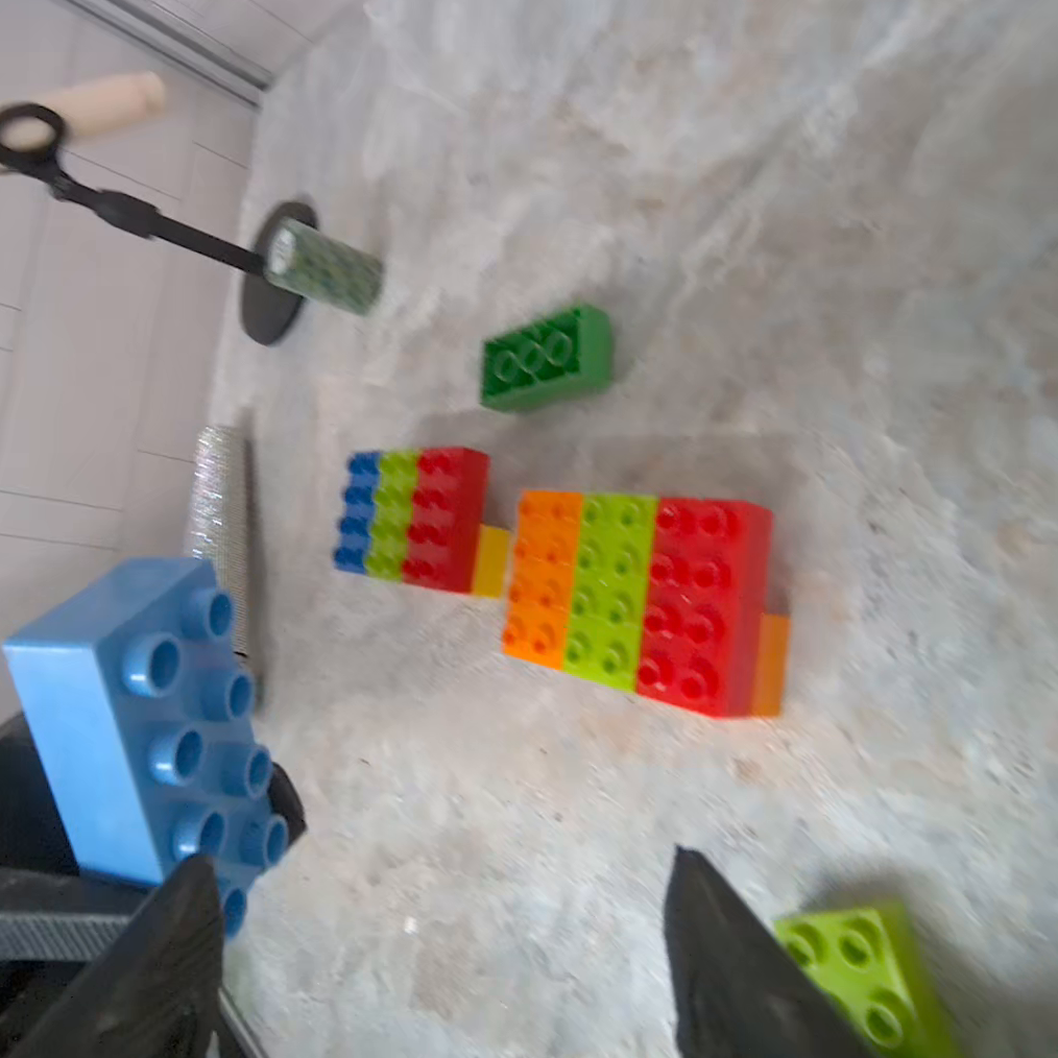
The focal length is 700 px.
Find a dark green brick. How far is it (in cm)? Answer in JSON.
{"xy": [545, 359], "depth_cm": 33.5}
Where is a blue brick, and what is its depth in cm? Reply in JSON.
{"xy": [154, 727], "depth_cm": 13.0}
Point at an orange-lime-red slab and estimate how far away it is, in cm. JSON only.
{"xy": [636, 603], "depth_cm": 25.3}
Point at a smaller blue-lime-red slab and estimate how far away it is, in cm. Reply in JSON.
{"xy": [416, 519], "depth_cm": 35.9}
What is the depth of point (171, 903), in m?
0.083
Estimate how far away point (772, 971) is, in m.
0.070
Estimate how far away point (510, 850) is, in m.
0.327
